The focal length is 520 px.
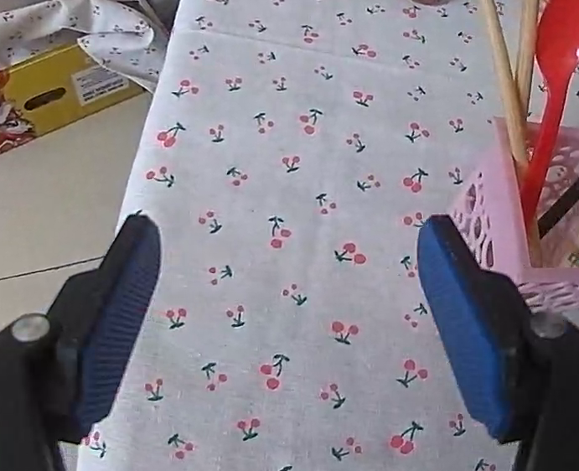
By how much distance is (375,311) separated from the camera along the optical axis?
269mm

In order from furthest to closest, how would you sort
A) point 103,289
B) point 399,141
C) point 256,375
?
point 399,141
point 256,375
point 103,289

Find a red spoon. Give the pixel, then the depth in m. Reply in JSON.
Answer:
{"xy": [561, 56], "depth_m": 0.166}

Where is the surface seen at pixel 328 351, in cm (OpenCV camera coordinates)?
(1.9, 6.0, 25.8)

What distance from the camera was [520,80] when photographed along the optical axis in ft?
0.587

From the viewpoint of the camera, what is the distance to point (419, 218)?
0.295 metres

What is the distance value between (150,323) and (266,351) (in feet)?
0.193

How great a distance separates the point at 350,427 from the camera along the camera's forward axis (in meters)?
0.242

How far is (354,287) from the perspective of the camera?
27.3 centimetres

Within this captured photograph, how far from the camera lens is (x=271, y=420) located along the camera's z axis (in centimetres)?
23.9

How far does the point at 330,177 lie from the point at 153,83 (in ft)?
1.326

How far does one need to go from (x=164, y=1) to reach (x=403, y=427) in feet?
1.670

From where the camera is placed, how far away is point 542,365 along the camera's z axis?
0.077 meters

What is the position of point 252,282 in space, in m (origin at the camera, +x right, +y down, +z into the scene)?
(-0.019, 0.025, 0.268)

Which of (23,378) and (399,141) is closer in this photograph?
(23,378)

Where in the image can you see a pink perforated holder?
(570, 232)

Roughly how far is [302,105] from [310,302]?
12.6 centimetres

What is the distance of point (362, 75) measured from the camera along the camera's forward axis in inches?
13.08

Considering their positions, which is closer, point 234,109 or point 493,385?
point 493,385
